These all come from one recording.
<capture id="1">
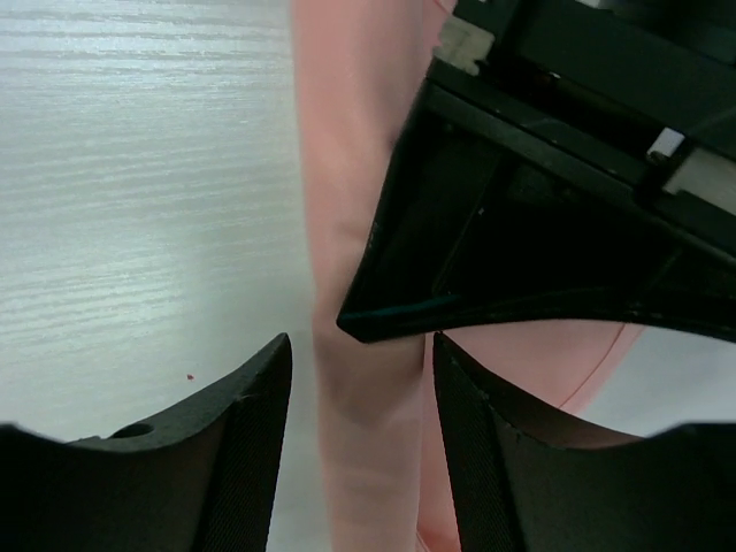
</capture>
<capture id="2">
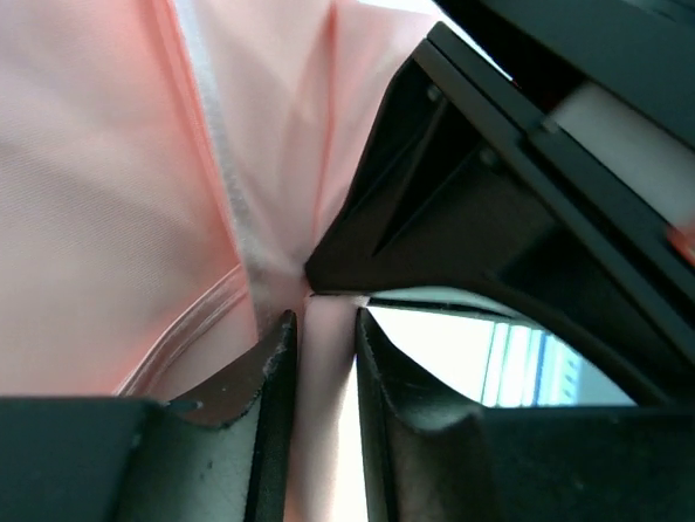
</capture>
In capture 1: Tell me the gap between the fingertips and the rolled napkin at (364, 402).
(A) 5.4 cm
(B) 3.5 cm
(B)

